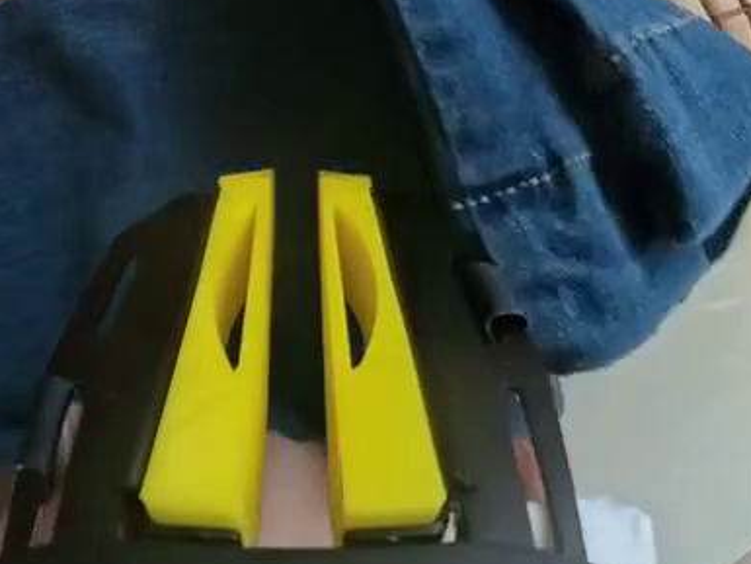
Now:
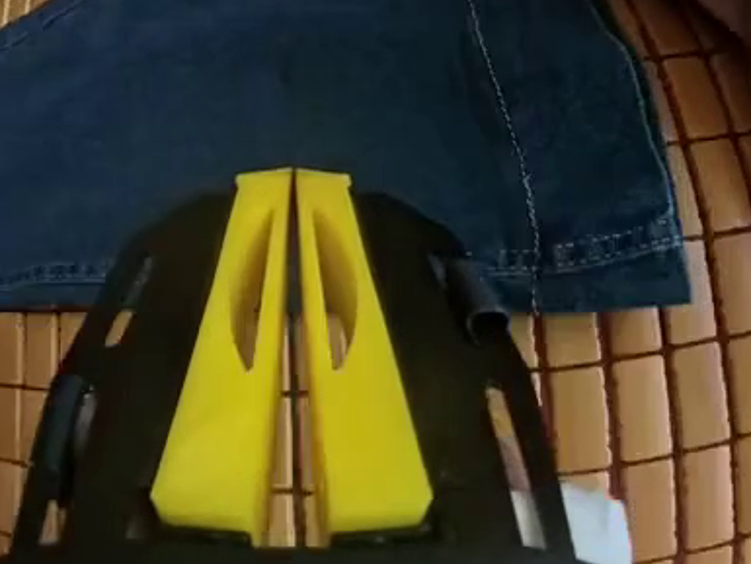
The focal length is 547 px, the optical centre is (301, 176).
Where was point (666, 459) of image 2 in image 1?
out of view
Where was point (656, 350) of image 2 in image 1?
out of view
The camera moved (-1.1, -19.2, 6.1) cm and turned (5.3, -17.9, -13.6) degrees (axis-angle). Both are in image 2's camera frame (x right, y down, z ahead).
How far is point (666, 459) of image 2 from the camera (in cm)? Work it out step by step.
Same point in image 1: out of view, so can't triangulate
Depth by eye ≈ 13.2 cm
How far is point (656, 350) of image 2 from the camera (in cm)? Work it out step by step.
Same point in image 1: out of view, so can't triangulate
Depth by eye ≈ 14.4 cm
